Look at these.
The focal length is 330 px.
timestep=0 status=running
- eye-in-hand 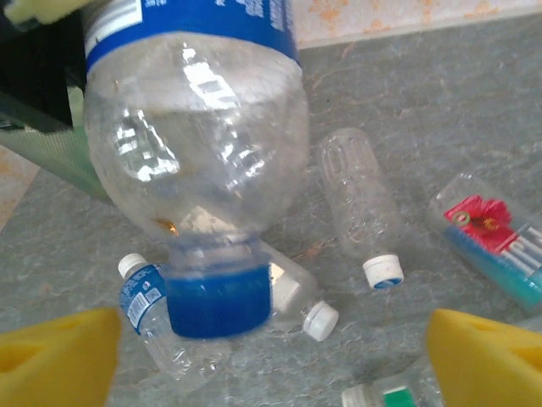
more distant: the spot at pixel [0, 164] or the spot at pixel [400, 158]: the spot at pixel [0, 164]
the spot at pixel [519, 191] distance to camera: 31.8 cm
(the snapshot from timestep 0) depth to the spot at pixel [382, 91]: 43.7 cm
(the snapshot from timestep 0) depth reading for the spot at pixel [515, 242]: 24.9 cm
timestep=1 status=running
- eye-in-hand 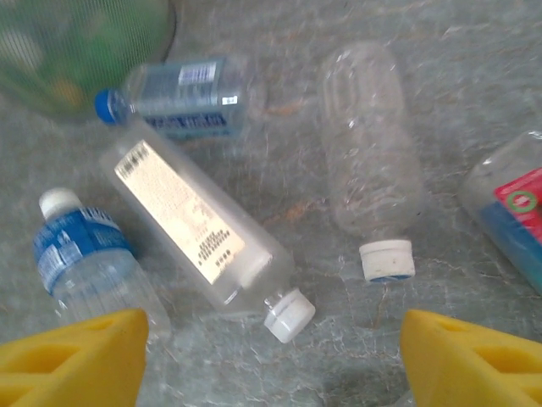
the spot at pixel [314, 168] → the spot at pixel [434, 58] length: 14.0 cm
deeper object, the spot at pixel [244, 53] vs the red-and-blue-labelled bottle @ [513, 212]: the spot at pixel [244, 53]
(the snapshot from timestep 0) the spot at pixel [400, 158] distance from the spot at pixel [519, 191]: 11.7 cm
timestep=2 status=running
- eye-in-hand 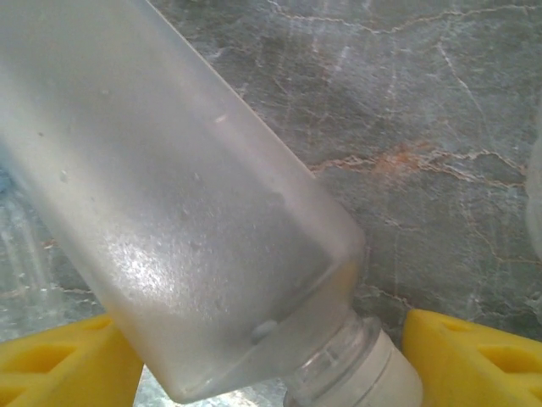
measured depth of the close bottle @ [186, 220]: 6.7 cm
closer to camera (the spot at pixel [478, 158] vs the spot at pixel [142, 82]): the spot at pixel [142, 82]
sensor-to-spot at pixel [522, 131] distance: 11.0 cm
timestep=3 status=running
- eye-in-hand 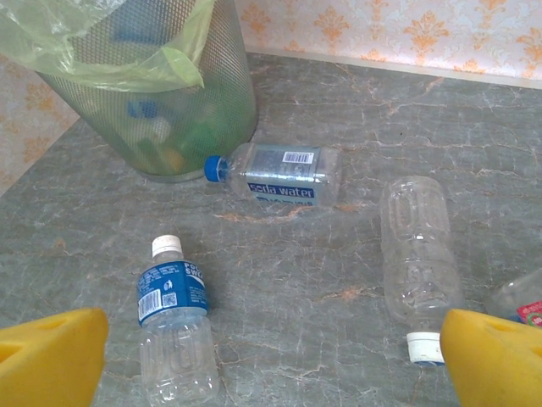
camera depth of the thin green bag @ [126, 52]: 26.6 cm
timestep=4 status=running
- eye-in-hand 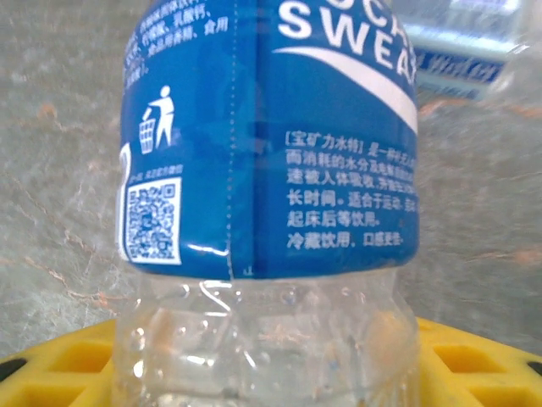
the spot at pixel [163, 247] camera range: 6.2 cm
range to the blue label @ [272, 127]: 5.8 cm
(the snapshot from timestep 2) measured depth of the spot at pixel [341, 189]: 11.8 cm
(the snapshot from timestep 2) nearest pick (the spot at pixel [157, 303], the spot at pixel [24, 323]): the spot at pixel [157, 303]
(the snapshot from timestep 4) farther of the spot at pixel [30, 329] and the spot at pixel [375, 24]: the spot at pixel [30, 329]
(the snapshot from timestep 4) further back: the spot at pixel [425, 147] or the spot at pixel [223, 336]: the spot at pixel [425, 147]
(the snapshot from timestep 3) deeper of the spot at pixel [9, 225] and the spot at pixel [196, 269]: the spot at pixel [9, 225]
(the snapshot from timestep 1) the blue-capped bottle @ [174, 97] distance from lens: 27.0 cm
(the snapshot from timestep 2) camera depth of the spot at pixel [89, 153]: 7.0 cm
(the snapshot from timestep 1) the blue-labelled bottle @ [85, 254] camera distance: 23.6 cm
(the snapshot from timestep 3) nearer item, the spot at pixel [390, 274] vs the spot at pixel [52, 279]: the spot at pixel [390, 274]
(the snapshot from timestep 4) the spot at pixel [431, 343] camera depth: 7.0 cm
